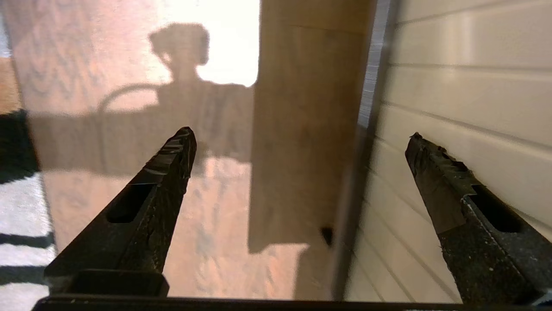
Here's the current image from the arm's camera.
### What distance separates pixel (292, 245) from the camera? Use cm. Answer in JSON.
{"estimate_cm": 51.3}

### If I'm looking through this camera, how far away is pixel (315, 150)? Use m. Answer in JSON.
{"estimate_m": 0.452}

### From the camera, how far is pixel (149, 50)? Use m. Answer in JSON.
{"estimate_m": 0.374}

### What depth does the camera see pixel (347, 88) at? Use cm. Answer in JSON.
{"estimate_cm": 42.5}

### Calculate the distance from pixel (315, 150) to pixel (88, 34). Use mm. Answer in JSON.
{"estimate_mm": 352}

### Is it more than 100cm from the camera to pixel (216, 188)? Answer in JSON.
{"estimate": false}

